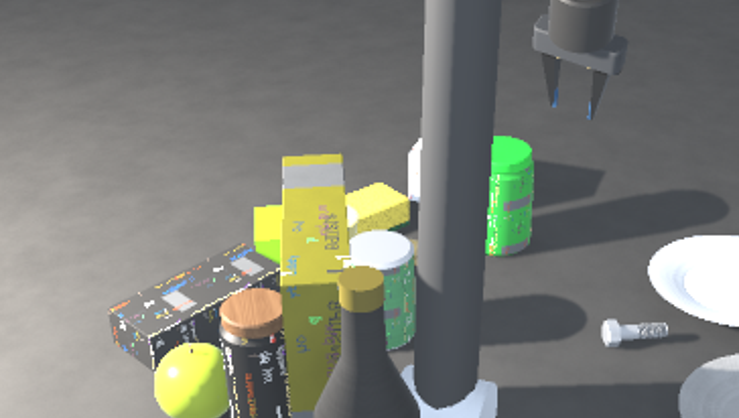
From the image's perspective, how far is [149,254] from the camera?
129.1 centimetres

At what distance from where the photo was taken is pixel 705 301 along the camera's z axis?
116.1cm

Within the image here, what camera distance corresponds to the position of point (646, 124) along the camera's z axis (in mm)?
1569

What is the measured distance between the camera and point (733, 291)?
3.859ft

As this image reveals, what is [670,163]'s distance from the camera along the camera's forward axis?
1.46m

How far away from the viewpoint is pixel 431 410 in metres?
0.82

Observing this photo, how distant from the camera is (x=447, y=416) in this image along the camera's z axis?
0.81 metres

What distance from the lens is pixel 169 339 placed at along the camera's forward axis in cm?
107.8

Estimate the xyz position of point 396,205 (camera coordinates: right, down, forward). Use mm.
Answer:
(34, -4, 1306)

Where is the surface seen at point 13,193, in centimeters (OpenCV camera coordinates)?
(-49.2, -2.1, 144.2)

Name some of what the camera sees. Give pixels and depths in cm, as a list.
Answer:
- box (187, 305): 110.9 cm
